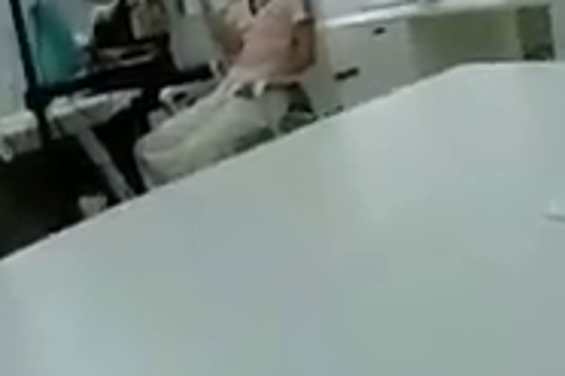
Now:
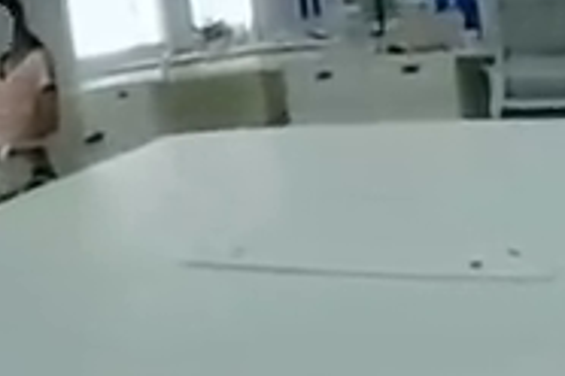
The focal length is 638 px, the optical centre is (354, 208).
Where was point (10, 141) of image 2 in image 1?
[266, 75]
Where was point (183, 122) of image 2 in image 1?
[441, 59]
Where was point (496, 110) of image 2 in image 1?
out of view
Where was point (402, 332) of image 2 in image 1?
out of view
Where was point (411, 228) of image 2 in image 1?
out of view
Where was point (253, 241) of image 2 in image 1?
out of view
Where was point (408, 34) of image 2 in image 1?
out of view
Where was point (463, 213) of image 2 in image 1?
out of view
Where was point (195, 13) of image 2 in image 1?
out of view
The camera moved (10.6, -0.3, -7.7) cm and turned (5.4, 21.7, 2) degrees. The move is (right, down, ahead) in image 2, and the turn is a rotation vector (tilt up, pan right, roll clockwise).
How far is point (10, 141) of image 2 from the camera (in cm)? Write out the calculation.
Match in image 1: (266, 75)
Lens distortion: too large to triangulate
Estimated depth: about 208.0 cm
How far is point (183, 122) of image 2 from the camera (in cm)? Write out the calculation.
Match in image 1: (441, 59)
Lens distortion: small
Without the rotation = (441, 59) rotated by (-5.4, -21.7, -2) degrees = (192, 121)
Parallax in x = 192 - 183 = 9 px, too small to triangulate
Estimated depth: about 331.4 cm
